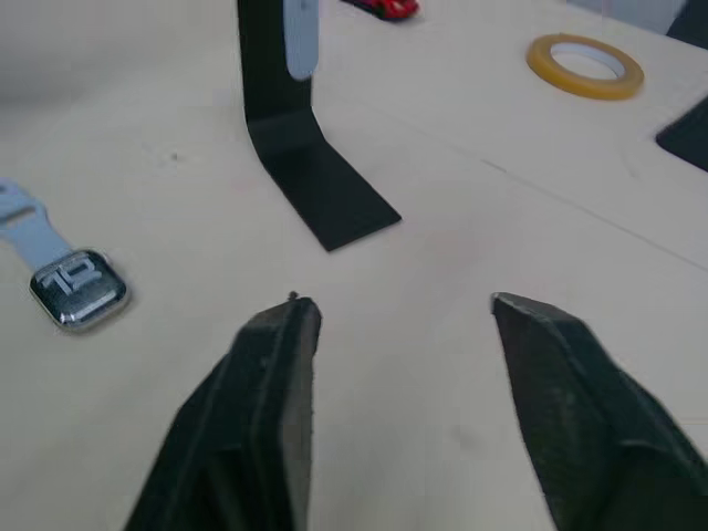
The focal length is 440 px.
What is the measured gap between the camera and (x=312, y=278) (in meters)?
0.229

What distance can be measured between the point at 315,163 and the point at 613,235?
0.651 ft

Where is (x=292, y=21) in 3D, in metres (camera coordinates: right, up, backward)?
(-0.033, 0.128, -0.229)

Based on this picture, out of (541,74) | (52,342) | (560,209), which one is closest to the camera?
(52,342)

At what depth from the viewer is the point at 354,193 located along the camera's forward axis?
0.273m

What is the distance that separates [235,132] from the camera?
30.6cm

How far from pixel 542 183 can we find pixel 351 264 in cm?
16.0

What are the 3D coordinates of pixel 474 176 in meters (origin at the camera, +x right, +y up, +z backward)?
(0.083, 0.059, -0.299)

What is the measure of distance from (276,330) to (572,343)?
0.050m

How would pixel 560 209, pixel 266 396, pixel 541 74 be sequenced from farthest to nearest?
pixel 541 74 → pixel 560 209 → pixel 266 396

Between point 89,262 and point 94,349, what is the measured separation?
0.043m

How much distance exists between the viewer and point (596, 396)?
62 mm

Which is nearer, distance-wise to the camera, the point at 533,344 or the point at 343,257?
the point at 533,344

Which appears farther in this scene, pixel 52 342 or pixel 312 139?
pixel 312 139

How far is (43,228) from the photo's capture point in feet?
0.757

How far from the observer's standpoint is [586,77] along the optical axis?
1.270 feet

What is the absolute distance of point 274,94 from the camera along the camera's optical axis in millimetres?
278

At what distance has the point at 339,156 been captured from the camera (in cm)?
29.5

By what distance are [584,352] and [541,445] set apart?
2.0 cm

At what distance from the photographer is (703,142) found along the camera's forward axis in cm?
35.2

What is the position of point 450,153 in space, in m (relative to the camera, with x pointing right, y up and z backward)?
(0.070, 0.079, -0.314)
